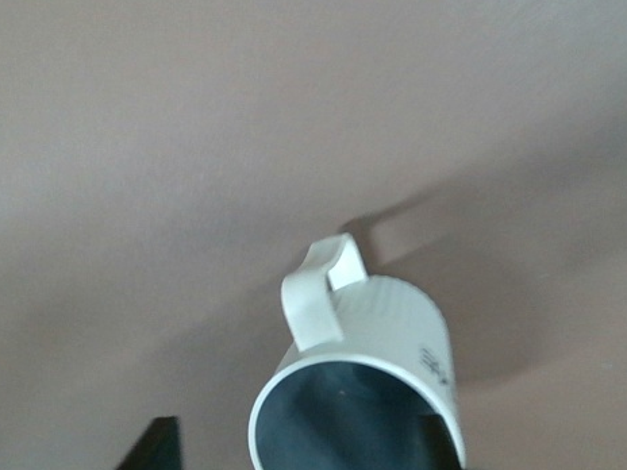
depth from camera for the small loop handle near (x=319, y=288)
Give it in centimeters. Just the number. 20.0
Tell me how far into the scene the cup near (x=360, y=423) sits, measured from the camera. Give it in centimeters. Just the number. 25.1
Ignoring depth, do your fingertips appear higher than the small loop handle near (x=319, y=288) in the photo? no
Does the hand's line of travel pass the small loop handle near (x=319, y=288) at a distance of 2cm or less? no
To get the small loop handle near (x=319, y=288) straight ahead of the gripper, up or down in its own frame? up
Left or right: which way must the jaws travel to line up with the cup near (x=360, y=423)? right
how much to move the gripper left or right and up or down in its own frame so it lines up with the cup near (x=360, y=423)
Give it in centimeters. right: 2.4, then down: 3.7
